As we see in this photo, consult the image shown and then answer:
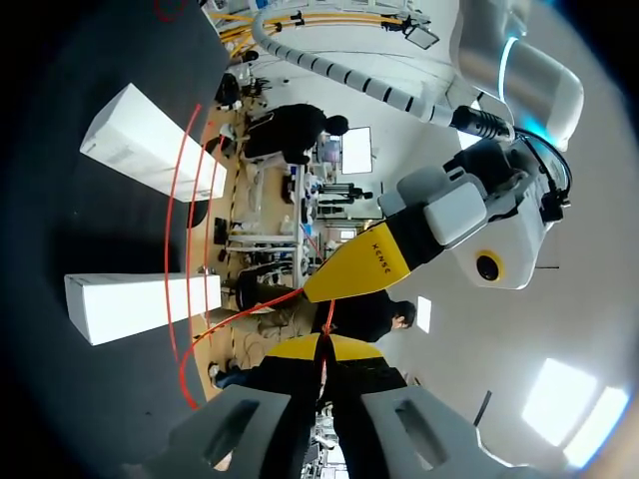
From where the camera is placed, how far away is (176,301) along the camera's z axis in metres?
0.238

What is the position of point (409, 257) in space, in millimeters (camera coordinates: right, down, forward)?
(38, 6, 89)

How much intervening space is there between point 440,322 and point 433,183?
3.264m

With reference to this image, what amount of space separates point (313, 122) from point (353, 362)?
67.85 inches

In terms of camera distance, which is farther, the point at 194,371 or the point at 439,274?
the point at 439,274

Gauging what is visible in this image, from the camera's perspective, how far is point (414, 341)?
3.514 m

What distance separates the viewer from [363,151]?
2.234 metres

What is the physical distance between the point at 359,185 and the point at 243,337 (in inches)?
192.85

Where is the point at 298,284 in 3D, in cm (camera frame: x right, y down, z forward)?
(-23.7, 35.9, 183.5)

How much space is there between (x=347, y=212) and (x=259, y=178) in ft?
11.941

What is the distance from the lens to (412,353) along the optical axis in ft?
11.462

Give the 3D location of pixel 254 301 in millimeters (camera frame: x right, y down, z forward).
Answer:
(-567, 461, 1580)

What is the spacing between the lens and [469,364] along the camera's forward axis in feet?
5.515

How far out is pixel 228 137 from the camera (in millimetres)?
1710

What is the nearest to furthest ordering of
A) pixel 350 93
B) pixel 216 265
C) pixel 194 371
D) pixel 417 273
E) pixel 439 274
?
pixel 194 371, pixel 216 265, pixel 350 93, pixel 439 274, pixel 417 273

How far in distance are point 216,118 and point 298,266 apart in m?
1.584

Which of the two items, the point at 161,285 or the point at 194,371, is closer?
the point at 161,285

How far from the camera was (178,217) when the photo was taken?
36.5cm

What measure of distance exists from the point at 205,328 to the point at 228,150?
1666 millimetres

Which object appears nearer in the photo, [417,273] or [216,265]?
[216,265]

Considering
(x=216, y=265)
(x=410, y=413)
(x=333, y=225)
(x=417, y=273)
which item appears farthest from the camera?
(x=333, y=225)

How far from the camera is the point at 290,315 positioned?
56.51 inches

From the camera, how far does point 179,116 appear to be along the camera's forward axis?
0.304 meters
